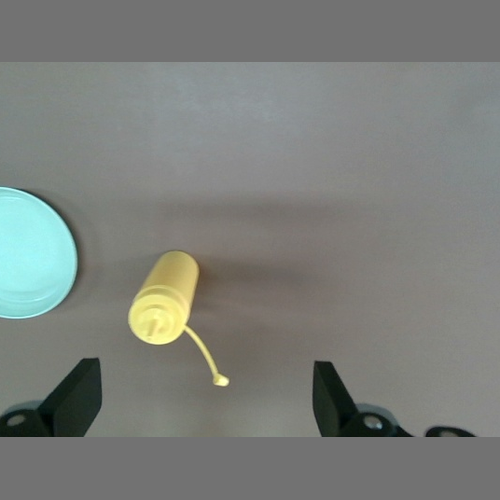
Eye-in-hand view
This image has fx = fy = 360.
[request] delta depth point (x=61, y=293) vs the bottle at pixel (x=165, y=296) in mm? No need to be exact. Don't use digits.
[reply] one hundred forty millimetres
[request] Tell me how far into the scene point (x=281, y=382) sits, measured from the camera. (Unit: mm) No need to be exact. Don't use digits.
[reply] six hundred fifteen millimetres
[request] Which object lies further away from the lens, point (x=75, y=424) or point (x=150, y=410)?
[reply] point (x=150, y=410)
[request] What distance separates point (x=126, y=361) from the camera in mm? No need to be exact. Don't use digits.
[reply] five hundred eighty-nine millimetres
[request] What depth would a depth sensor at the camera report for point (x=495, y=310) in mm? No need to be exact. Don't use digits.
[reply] five hundred ninety-seven millimetres
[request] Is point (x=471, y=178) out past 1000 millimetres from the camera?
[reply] nope
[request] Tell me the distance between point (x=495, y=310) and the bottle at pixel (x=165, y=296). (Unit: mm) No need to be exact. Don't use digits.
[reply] five hundred thirty-three millimetres
